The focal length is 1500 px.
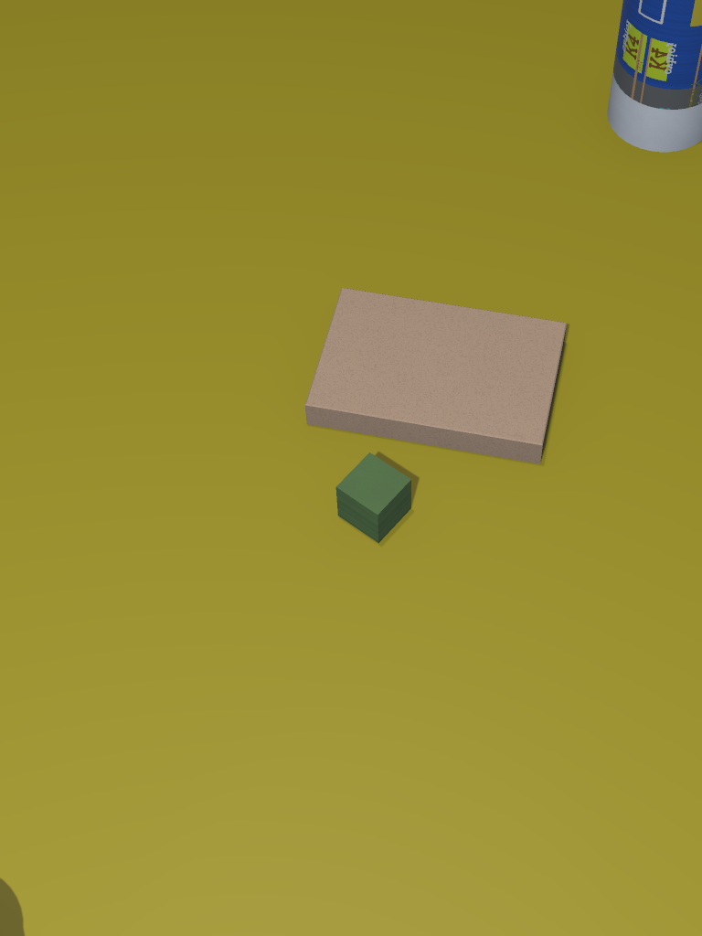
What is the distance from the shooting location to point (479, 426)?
0.917 meters

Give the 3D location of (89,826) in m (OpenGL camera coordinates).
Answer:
(-0.140, -0.192, -0.803)

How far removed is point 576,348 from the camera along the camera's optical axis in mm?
976

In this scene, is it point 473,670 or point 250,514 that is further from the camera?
point 250,514

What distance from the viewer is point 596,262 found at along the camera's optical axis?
101.7cm

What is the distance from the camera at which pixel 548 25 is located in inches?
45.49

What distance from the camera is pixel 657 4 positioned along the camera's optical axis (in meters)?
0.976

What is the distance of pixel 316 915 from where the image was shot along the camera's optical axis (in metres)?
0.772

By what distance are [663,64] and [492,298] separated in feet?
0.645

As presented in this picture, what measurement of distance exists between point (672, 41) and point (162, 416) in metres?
0.418

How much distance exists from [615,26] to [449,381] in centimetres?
38.5

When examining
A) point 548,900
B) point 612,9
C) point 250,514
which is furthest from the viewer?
point 612,9

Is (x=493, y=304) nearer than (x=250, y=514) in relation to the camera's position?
No

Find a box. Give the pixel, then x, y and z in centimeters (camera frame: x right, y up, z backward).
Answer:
(438, 375), at (5.5, 5.8, -94.0)

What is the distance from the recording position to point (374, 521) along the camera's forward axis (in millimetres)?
880

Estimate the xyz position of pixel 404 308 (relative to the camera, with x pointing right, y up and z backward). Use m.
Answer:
(0.035, 0.103, -0.972)

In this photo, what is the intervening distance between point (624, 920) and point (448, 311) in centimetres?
39.7

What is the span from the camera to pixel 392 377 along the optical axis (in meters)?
0.940
